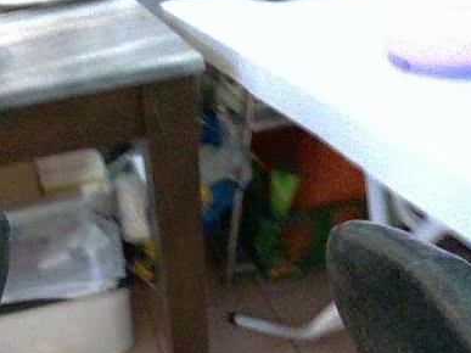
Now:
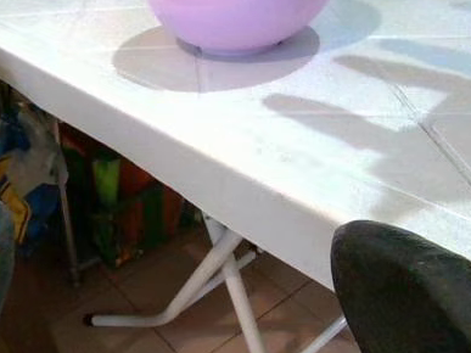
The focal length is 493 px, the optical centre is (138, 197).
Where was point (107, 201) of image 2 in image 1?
[278, 212]
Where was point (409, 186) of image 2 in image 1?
out of view
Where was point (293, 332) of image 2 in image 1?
out of view
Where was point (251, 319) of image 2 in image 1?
hidden
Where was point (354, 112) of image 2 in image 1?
out of view
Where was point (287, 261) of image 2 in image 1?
[451, 230]
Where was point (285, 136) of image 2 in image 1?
out of view
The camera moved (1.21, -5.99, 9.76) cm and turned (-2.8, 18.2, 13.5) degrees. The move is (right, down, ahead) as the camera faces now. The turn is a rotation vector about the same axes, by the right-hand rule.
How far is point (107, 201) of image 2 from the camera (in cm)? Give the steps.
Match in image 1: (278, 212)
Lens distortion: small
Without the rotation = (278, 212) rotated by (2.8, -18.2, -13.5) degrees = (116, 174)
Disparity in y = 174 - 201 = -27 px
Pixels from centre = 174 - 197 = -23 px
Depth = (focal length * move down - pixels from centre * move ahead) / disparity = (493 * (-5.99) - (-23) * 9.76) / (-27) = (-2953.07 - (-224.48)) / (-27) = -2728.59 / (-27) = 101.1 cm
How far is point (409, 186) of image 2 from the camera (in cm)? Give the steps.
Match in image 1: out of view, so can't triangulate
Depth ≈ 20.9 cm
